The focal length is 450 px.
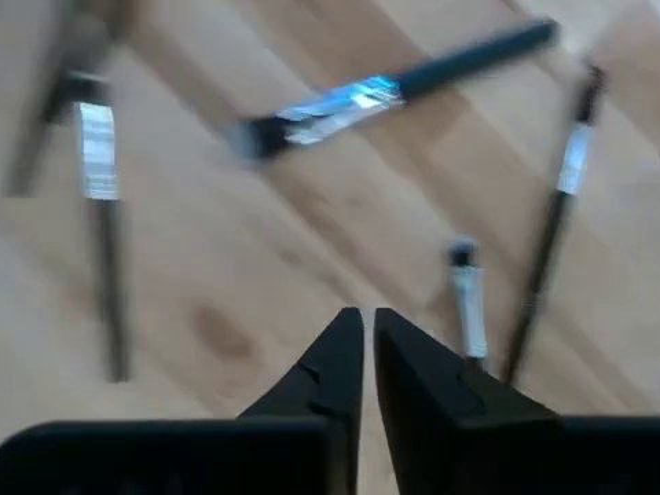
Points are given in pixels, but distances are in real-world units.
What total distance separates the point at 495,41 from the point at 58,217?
0.671 ft

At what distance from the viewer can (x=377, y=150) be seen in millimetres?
195

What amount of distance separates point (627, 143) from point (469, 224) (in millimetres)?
78

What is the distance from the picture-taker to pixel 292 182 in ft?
0.642

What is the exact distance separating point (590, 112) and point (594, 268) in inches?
2.74

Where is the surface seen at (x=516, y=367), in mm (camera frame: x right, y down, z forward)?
(86, 56, 206)

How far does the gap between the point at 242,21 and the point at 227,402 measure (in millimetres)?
169

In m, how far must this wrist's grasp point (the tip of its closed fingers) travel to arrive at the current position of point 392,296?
0.095

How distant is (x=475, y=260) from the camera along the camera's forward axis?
0.658ft

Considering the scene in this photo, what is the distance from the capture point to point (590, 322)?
0.204 m

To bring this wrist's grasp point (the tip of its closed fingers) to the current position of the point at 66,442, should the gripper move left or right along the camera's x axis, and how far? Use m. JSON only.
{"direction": "left", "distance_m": 0.031}

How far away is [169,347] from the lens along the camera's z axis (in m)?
0.203

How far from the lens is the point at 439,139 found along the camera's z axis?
19.4 centimetres

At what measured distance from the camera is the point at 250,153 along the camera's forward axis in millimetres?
193

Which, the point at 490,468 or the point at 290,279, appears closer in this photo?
the point at 490,468

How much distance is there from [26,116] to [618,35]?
0.844 ft

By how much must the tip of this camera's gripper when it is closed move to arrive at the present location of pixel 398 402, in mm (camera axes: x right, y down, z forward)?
(2, 10, -26)

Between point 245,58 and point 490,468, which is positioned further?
point 245,58

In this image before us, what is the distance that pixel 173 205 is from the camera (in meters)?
0.196

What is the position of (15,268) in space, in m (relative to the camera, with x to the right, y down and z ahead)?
(-0.141, 0.010, 0.199)

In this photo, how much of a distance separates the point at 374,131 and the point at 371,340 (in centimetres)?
9.1

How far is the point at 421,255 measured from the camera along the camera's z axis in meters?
0.200

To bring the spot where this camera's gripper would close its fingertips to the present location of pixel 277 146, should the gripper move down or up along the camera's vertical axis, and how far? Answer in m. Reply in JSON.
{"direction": "up", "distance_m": 0.062}

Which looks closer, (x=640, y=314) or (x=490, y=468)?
(x=490, y=468)

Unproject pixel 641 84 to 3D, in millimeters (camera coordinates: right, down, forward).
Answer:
(136, -71, 192)
